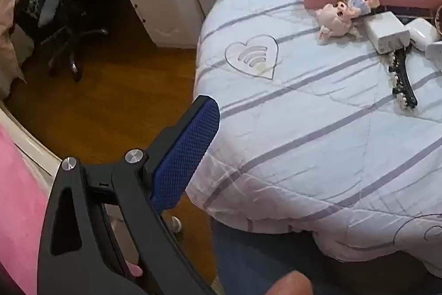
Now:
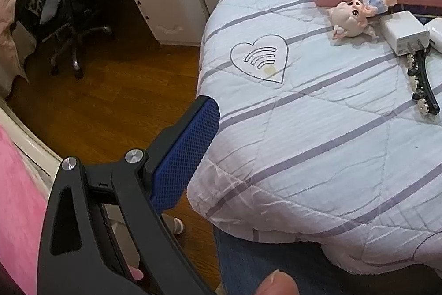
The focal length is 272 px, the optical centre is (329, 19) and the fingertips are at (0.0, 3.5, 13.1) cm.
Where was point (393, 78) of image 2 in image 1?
[375, 74]
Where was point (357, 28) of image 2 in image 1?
[342, 28]
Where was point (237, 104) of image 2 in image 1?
[231, 98]
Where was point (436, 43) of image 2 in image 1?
[416, 41]
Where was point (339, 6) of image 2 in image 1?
[325, 8]
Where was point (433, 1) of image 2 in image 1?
[415, 3]
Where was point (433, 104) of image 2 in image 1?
[411, 98]
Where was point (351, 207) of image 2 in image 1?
[334, 191]
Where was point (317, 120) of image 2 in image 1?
[303, 112]
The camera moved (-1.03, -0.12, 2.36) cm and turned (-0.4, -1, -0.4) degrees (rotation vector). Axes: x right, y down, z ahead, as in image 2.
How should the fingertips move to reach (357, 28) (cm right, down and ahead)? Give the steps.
In image 1: (342, 28)
Lens distortion: too large to triangulate
Depth by eye ≈ 29.8 cm
Right of the camera = (x - centre x) * depth / focal length = (357 - 329) * 29.8 / 272 = 3.1 cm
Down from the camera = (y - centre y) * depth / focal length = (28 - 19) * 29.8 / 272 = 1.0 cm
From the fingertips = (right, down, depth) - fingertips = (3.1, 1.0, 29.8) - (0.0, 3.5, 13.1) = (3.1, -2.5, 16.7) cm
Between the fingers? no
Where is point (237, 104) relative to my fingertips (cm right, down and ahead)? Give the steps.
In image 1: (231, 98)
Lens distortion: too large to triangulate
Depth by eye ≈ 24.5 cm
Right of the camera ≈ -9.0 cm
Down from the camera ≈ 8.2 cm
From the fingertips = (right, down, depth) - fingertips = (-9.0, 8.2, 24.5) - (0.0, 3.5, 13.1) = (-9.0, 4.7, 11.4) cm
Between the fingers? no
